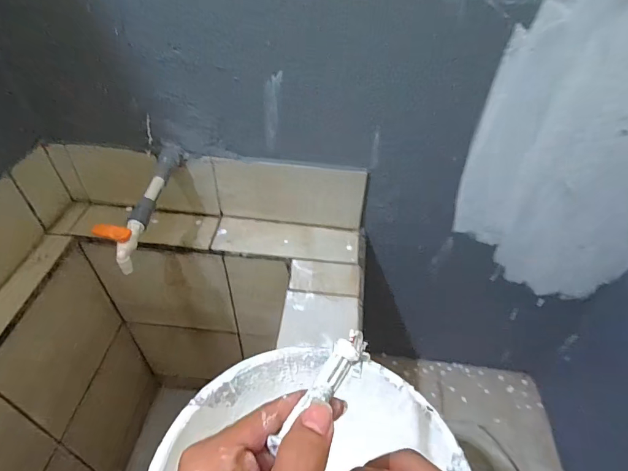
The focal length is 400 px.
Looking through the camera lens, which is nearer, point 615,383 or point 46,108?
point 46,108

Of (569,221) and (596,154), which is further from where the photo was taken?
(569,221)

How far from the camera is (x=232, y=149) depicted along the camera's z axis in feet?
2.576

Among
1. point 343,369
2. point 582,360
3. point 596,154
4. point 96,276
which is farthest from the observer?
point 582,360

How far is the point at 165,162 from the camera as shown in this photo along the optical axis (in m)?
0.796

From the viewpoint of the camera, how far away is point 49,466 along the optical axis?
820mm

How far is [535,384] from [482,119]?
888 mm

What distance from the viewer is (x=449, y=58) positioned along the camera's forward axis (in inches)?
24.61

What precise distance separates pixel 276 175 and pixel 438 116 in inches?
12.96

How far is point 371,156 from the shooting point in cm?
74.9

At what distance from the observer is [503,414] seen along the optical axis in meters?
1.155

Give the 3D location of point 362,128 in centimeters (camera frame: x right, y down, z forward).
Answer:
(8.7, -19.2, 71.7)

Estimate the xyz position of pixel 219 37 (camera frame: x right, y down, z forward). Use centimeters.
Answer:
(-15.3, -32.3, 65.0)

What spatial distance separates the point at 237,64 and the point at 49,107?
41.5 cm

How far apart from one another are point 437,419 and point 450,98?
50.6 centimetres

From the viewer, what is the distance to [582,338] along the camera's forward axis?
1036mm

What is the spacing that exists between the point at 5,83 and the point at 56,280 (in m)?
0.374

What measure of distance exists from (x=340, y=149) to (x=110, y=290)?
65.7cm

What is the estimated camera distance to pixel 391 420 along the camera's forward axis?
430 millimetres

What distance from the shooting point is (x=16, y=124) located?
74.5 centimetres

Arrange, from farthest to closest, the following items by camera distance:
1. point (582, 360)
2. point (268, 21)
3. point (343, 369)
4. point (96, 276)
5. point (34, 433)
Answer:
point (582, 360), point (96, 276), point (34, 433), point (268, 21), point (343, 369)

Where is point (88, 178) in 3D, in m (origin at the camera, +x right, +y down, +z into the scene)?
(-0.509, -0.128, 0.902)
